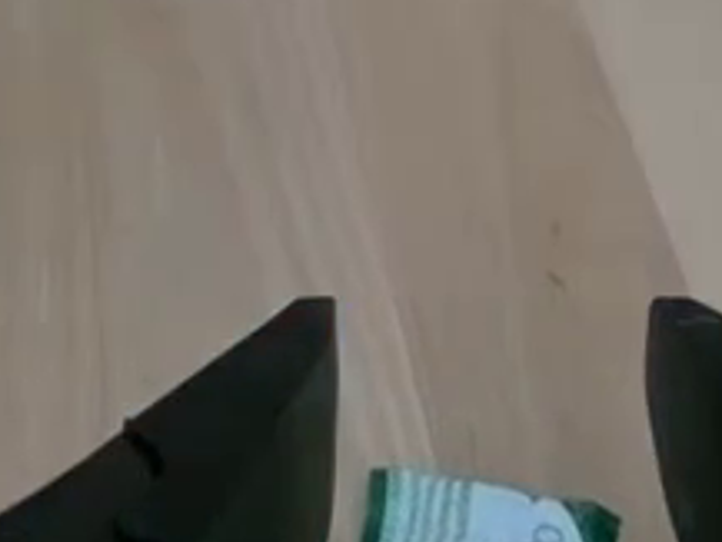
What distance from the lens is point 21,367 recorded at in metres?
0.17

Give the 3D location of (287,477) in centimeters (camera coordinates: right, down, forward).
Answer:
(-0.5, 1.5, 8.0)

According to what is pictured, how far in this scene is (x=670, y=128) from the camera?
0.622 feet

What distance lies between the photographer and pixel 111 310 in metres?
0.17

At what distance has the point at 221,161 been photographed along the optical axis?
18.4 cm

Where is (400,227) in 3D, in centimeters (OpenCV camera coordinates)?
(0.7, -0.7, 17.9)

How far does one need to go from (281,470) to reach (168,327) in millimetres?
96

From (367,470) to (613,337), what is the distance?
1.75 inches

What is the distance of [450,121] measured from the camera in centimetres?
18.9

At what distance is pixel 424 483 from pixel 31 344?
0.208 ft

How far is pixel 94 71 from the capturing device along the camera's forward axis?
0.19 m

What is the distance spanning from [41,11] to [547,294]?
4.14 inches

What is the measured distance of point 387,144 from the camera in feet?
0.61

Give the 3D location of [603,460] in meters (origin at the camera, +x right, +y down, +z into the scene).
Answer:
(0.036, 0.028, 0.163)

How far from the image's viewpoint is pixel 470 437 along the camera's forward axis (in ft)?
0.54

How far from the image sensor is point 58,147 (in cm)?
18.3

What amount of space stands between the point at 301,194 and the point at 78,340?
4.3cm
